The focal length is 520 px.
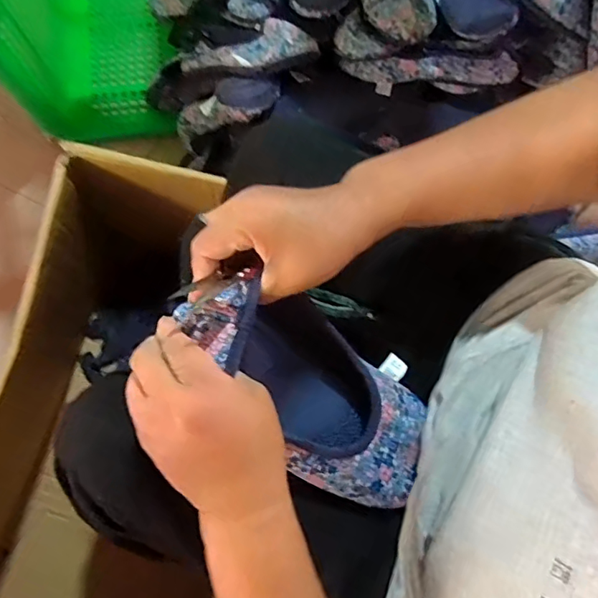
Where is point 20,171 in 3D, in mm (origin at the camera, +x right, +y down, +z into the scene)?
(-502, -231, 940)

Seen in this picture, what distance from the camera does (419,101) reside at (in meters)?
0.780

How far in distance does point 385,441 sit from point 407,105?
1.771 feet

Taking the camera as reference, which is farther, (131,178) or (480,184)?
(131,178)

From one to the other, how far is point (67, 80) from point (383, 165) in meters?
0.813

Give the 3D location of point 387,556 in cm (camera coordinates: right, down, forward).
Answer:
(7.3, 21.0, 42.7)

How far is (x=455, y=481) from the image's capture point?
36.8 centimetres

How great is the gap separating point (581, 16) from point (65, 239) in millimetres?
755

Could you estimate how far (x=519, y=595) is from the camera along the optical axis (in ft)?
0.891

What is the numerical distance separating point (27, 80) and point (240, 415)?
739 mm

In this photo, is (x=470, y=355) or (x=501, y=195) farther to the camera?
(x=470, y=355)

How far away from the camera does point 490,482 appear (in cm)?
32.9

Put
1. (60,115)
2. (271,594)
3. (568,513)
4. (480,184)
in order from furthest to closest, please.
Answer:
1. (60,115)
2. (480,184)
3. (271,594)
4. (568,513)

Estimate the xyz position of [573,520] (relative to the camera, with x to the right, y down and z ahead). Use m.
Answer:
(0.139, 0.112, 0.264)

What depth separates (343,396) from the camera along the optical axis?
424mm

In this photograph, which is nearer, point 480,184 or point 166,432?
point 166,432

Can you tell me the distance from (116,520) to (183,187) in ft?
1.269

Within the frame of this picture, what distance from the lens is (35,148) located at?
36.84 inches

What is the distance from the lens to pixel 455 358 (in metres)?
0.446

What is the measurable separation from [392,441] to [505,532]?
0.129m

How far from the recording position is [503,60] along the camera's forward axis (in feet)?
2.446

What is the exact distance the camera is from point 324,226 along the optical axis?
335 millimetres

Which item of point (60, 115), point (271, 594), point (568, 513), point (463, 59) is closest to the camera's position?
point (568, 513)
